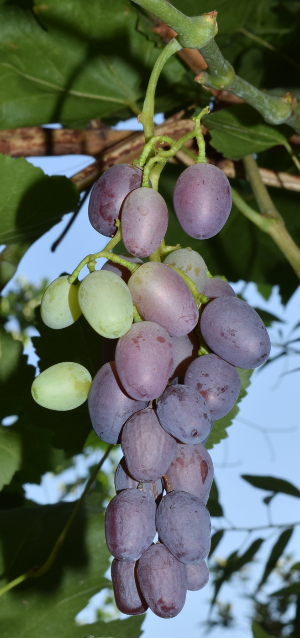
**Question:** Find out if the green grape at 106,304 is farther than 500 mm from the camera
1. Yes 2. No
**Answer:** 2.

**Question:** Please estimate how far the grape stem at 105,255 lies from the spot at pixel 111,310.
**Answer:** 2.8 cm

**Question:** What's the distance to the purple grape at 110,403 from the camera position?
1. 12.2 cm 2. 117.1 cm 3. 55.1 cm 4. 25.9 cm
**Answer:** 4.

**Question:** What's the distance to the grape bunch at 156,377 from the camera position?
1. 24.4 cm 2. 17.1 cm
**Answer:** 1.

